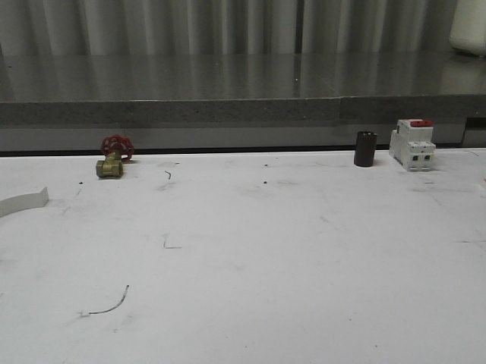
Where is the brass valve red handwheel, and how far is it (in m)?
(118, 150), 0.603 m
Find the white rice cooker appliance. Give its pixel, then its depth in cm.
(468, 32), 101.6 cm
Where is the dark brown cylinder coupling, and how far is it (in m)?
(364, 150), 0.578 m
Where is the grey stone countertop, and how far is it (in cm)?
(37, 90), 127.9 cm
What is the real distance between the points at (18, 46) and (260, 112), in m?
1.022
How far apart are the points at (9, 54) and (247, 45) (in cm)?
78.0
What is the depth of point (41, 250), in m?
0.400
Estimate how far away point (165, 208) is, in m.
0.484
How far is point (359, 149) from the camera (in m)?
0.583
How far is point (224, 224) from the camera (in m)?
0.446
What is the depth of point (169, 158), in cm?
63.9
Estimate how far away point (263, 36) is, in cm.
124.2
